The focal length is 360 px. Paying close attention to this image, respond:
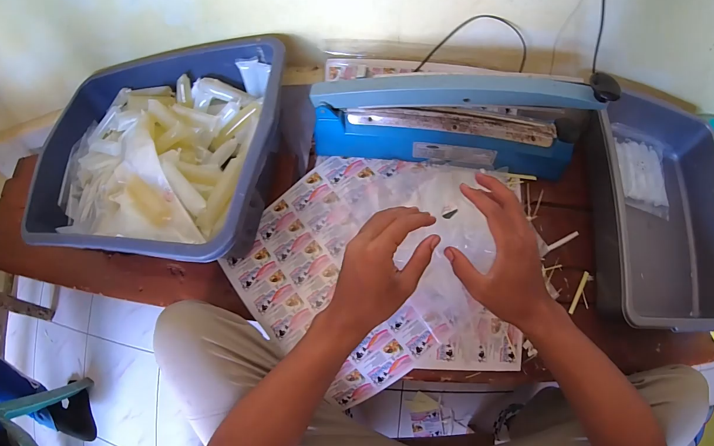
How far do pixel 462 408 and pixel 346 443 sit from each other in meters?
0.379

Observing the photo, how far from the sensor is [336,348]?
0.356m

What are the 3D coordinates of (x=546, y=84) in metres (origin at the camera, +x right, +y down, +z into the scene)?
(0.240, -0.182, 0.392)

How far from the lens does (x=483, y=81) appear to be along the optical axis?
411mm

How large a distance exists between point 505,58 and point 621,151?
0.901ft

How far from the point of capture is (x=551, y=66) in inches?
20.38

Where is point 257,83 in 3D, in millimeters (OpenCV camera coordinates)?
(-167, -236, 558)

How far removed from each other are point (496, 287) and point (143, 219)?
1.568ft

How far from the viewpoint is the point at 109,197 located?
1.566 feet

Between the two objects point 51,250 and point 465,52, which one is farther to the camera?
point 51,250

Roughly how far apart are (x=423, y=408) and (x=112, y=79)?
0.951 metres

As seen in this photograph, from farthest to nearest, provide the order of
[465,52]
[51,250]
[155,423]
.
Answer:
[155,423] > [51,250] > [465,52]

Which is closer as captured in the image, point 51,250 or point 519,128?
point 519,128

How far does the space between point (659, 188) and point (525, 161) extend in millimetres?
303

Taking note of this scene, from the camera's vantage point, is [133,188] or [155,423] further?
[155,423]

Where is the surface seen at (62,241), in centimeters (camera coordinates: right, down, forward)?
(-44.3, 1.7, 40.6)

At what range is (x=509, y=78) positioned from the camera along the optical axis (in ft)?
1.335

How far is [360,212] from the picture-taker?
52.3 cm

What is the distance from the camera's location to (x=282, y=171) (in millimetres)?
583

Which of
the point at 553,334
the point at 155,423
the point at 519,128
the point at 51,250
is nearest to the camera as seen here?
the point at 553,334

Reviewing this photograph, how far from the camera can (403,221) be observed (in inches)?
14.55

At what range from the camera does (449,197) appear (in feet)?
1.642

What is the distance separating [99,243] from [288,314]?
0.968 feet
